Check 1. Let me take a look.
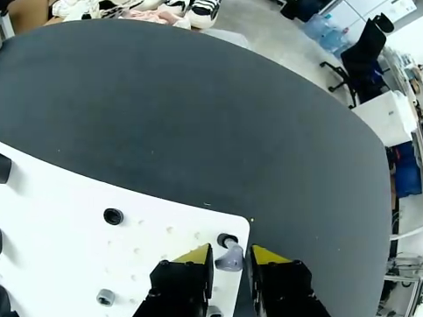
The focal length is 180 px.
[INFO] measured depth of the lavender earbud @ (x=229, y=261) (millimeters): 89
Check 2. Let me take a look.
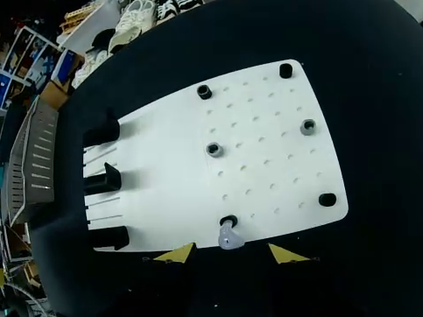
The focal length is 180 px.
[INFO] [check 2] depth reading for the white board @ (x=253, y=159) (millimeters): 149
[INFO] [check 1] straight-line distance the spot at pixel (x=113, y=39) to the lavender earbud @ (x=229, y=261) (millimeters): 234
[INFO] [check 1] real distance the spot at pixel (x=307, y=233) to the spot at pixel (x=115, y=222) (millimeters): 175
